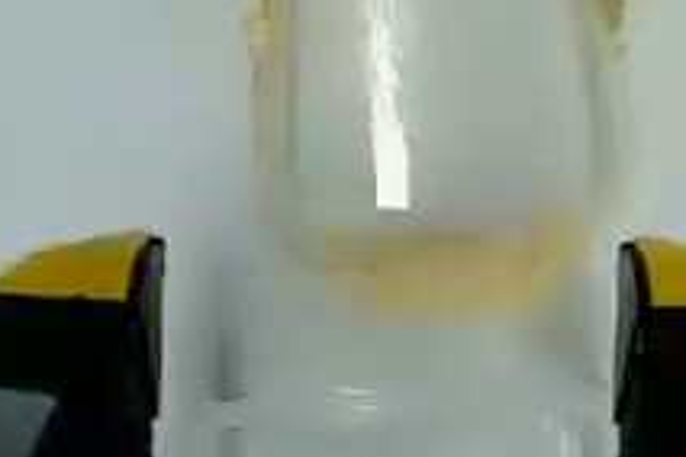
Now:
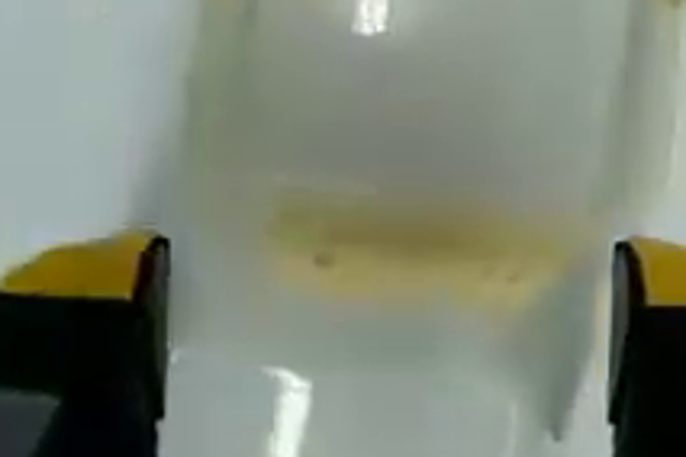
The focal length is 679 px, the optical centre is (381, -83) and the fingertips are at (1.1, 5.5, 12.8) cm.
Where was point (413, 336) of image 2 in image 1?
[457, 318]
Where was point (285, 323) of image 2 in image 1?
[348, 324]
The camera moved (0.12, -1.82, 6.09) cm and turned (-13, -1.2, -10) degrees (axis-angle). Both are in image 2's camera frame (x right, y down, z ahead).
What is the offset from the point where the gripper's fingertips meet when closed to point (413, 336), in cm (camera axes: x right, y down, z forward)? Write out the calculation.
In image 1: (457, 318)
Lens distortion: large, but it has little effect on this depth
Without the rotation = (457, 318) rotated by (13, 1.2, 10) degrees = (412, 140)
Parallax in y = 140 - 336 = -196 px
Pixels from centre = 140 - (-83) = 223 px
Depth = (focal length * move down - pixels from centre * move ahead) / parallax = (679 * (-1.82) - 223 * 6.09) / (-196) = (-1235.78 - 1358.07) / (-196) = -2593.85 / (-196) = 13.2 cm
Right of the camera ~ 0.7 cm
Down from the camera ~ 9.4 cm
From the fingertips = (right, down, depth) - fingertips = (0.7, 9.4, 13.2) - (1.1, 5.5, 12.8) = (-0.4, 3.9, 0.4) cm
If I closed now, would that point be between the fingertips? no
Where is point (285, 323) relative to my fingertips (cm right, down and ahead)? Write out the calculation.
In image 1: (348, 324)
Lens distortion: large, but it has little effect on this depth
Without the rotation = (348, 324) rotated by (13, 1.2, 10) degrees = (314, 128)
Parallax in y = 128 - 323 = -195 px
Pixels from centre = 128 - (-83) = 211 px
Depth = (focal length * move down - pixels from centre * move ahead) / parallax = (679 * (-1.82) - 211 * 6.09) / (-195) = (-1235.78 - 1284.99) / (-195) = -2520.77 / (-195) = 12.9 cm
Right of the camera ~ -2.1 cm
Down from the camera ~ 8.9 cm
From the fingertips = (right, down, depth) - fingertips = (-2.1, 8.9, 12.9) - (1.1, 5.5, 12.8) = (-3.2, 3.4, 0.1) cm
If I closed now, would that point be between the fingertips? no
